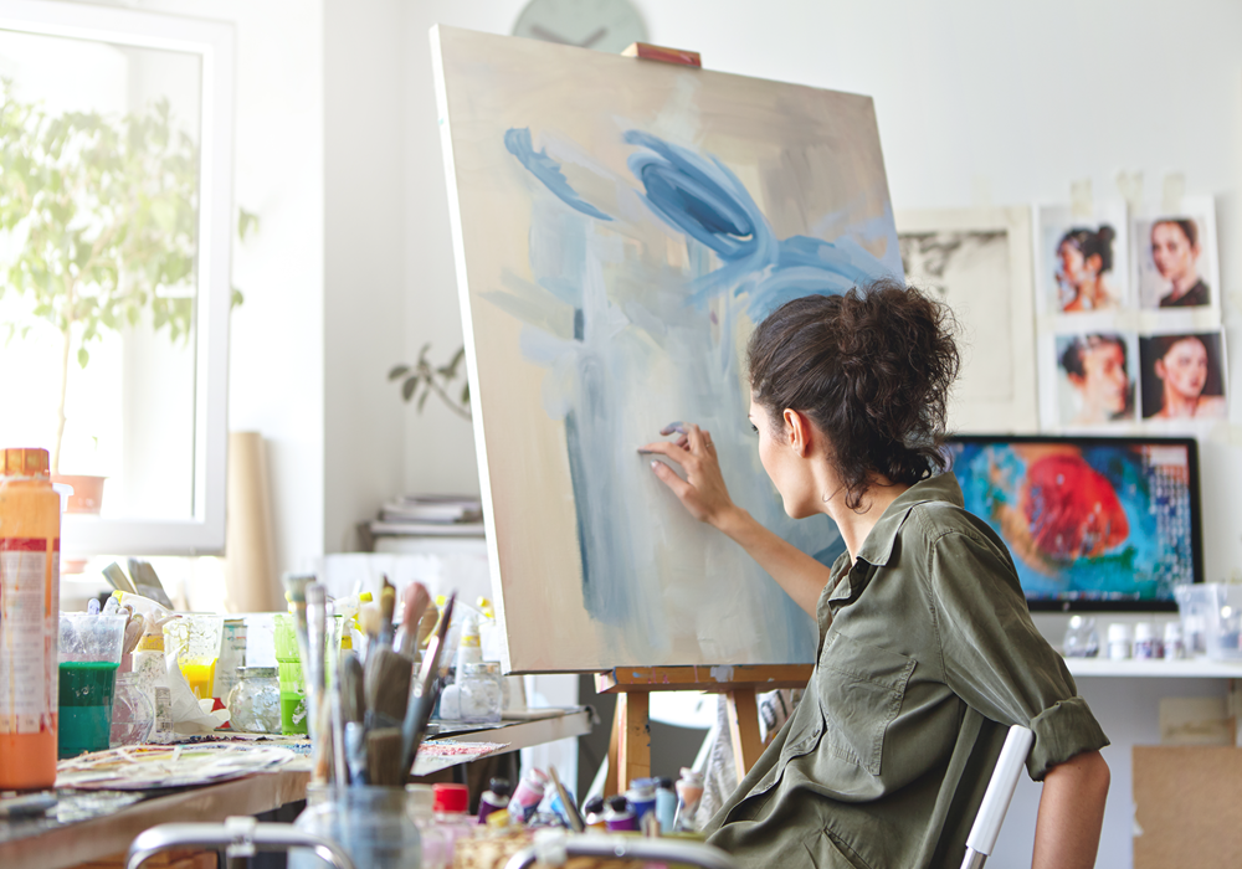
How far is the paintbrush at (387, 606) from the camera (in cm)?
78.1
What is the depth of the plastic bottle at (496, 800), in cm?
85.7
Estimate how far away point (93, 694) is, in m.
1.023
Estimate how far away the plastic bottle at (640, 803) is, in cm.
80.9
